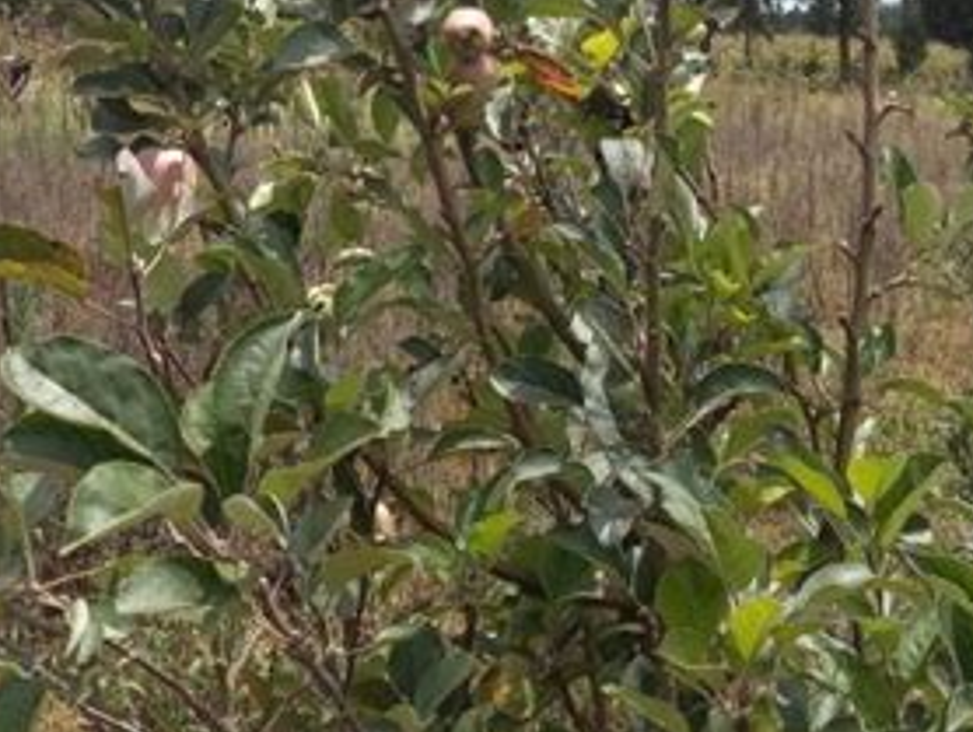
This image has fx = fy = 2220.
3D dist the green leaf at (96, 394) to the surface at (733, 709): 30.0 centimeters.
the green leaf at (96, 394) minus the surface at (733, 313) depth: -32.5 centimeters.
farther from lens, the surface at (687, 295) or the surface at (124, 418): The surface at (687, 295).
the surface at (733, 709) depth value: 94.4 centimeters.
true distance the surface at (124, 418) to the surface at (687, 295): 38.6 centimeters.
